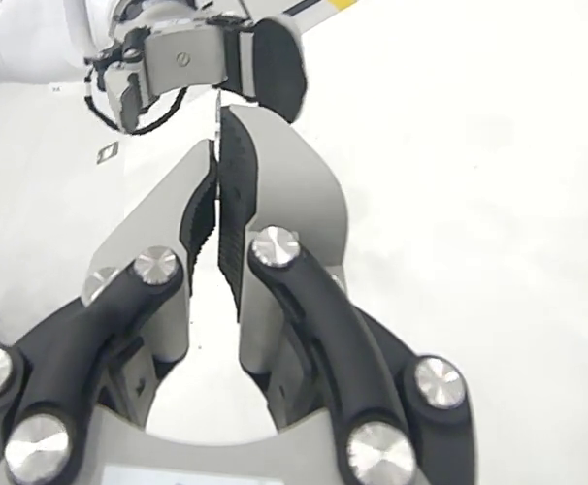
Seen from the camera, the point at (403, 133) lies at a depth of 0.462 m.
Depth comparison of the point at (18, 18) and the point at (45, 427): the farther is the point at (18, 18).
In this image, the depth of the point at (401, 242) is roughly 0.396 m.
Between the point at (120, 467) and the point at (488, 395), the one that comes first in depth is the point at (120, 467).
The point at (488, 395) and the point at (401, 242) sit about 0.121 m from each other.
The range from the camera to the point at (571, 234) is 0.349 m.
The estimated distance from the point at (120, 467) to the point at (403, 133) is 0.436 m.
